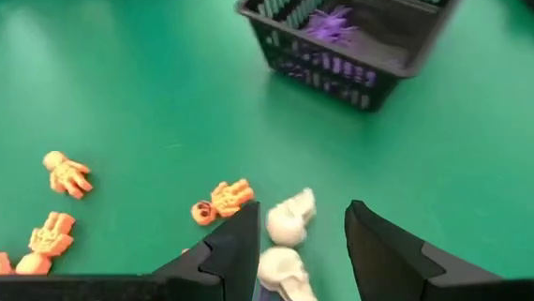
Would a small pan to the left move the black slatted plastic bin seen at (358, 71) closer to the edge of the picture?
Answer:
Yes.
Which side of the frame, right or left, holds the black slatted plastic bin seen at (358, 71)?
Answer:
Right.
